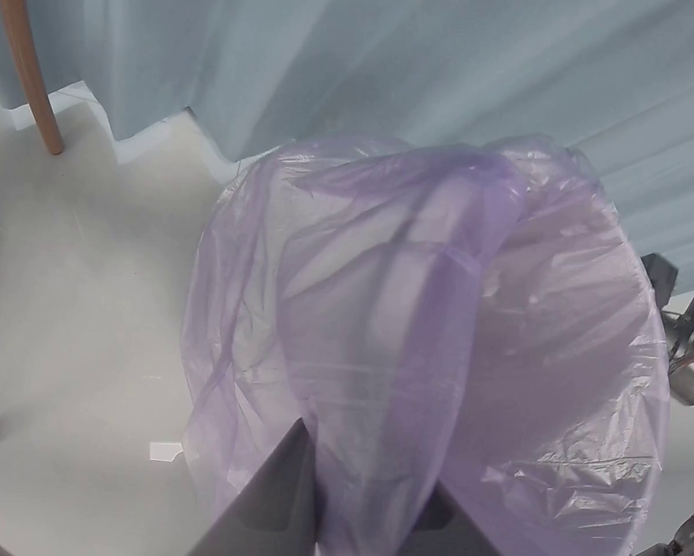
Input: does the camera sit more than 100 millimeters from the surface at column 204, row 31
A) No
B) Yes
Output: B)
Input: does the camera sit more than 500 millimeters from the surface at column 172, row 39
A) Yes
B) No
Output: B)
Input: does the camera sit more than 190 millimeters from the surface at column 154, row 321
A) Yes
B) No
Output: A)
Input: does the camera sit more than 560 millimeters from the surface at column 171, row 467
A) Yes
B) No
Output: B)
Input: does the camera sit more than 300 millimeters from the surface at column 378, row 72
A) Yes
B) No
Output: A)
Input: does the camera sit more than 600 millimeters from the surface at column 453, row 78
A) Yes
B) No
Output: B)
